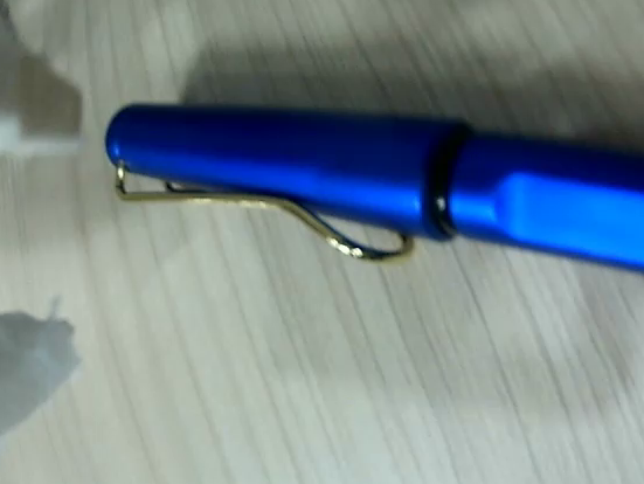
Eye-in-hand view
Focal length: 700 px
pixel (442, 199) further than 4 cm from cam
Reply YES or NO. YES.
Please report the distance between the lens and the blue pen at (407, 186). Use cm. Estimated at 6.3 cm.
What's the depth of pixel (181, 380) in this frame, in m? It's roughly 0.110 m from the lens.
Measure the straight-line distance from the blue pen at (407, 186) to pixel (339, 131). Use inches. Just about 0.4 in.
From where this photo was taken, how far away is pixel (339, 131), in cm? It's roughly 7.0 cm from the lens.
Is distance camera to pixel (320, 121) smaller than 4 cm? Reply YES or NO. NO.
